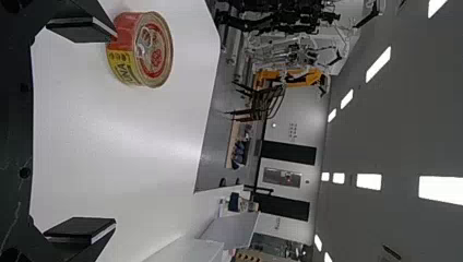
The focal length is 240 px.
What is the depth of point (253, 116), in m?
4.092
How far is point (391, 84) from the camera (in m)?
4.373
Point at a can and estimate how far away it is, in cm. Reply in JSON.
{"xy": [140, 51], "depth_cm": 22.9}
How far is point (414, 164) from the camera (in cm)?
320.3
